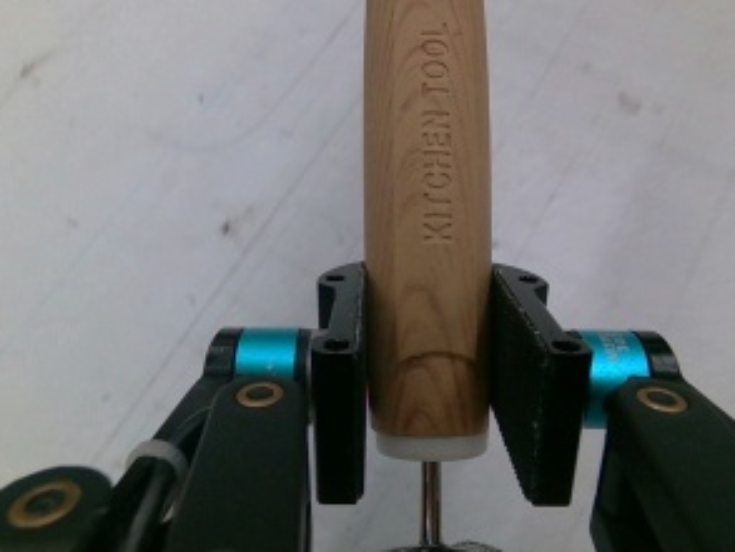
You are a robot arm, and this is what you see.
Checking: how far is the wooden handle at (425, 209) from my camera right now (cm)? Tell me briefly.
Roughly 9.0 centimetres from the viewpoint.
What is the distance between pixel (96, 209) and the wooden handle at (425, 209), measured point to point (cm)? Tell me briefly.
Looks like 14.8 centimetres.
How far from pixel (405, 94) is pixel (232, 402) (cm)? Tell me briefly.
Looks like 5.7 centimetres.
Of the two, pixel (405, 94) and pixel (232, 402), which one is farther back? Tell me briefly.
Farther: pixel (405, 94)
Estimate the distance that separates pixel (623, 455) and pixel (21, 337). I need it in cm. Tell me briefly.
Looks like 18.2 centimetres.
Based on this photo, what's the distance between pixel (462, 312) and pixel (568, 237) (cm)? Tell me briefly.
About 9.4 centimetres, straight-line.
